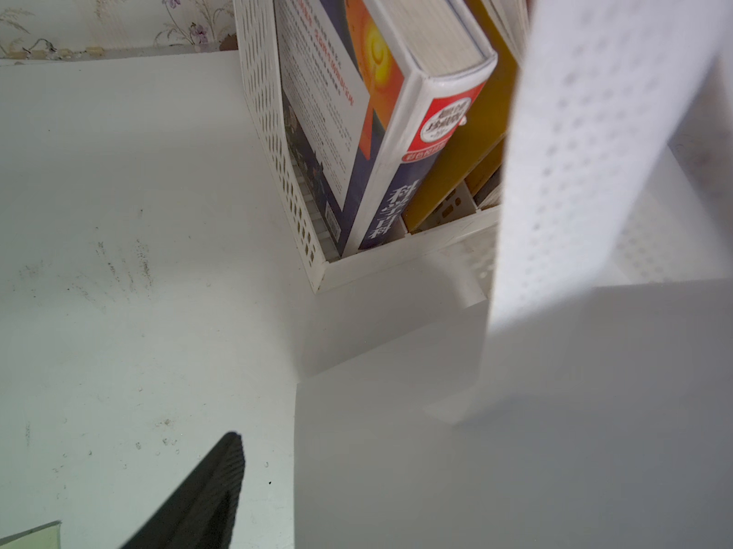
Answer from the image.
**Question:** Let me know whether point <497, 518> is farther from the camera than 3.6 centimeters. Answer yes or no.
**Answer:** Yes.

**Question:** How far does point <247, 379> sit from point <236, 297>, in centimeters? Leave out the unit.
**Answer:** 7.8

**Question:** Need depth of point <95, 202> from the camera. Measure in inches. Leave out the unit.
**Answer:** 11.7

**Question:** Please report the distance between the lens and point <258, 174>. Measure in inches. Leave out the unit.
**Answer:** 13.9

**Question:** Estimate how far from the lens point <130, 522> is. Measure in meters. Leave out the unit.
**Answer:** 0.243

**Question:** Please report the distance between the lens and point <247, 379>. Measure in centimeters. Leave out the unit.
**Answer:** 29.4

